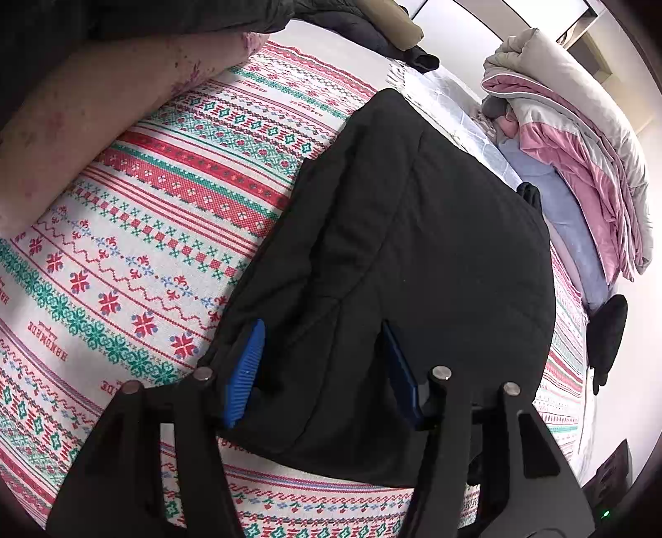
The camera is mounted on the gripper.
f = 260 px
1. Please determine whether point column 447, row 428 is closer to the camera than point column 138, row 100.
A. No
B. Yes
B. Yes
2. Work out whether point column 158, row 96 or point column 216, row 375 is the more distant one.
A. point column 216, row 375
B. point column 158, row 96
B. point column 158, row 96
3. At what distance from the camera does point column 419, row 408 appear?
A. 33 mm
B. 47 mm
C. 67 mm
C. 67 mm
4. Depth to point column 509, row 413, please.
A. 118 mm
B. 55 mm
B. 55 mm
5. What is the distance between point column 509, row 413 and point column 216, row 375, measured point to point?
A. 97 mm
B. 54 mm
A. 97 mm
